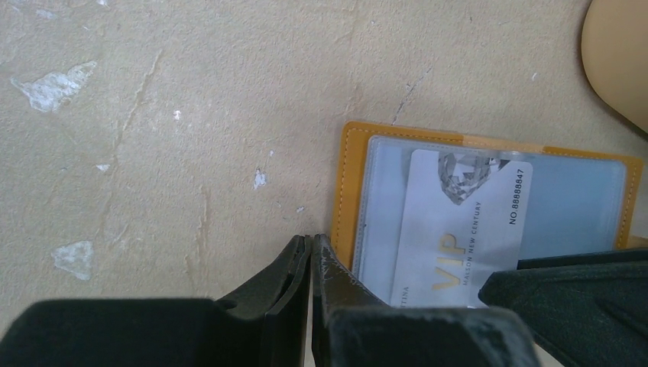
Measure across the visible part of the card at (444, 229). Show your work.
Real size: about 5.7 cm
Opposite edges: (402, 223), (521, 240)
Size in the image = sqrt((521 - 402)^2 + (240 - 223)^2) = 120 px
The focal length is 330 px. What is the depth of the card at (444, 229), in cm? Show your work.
Distance = focal length * real size / size in the image = 330 * 5.7 / 120 = 15.7 cm
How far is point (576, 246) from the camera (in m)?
0.161
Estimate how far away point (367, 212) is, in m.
0.146
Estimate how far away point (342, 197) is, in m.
0.147
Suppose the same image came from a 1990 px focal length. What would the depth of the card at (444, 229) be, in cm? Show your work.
Distance = focal length * real size / size in the image = 1990 * 5.7 / 120 = 94.5 cm
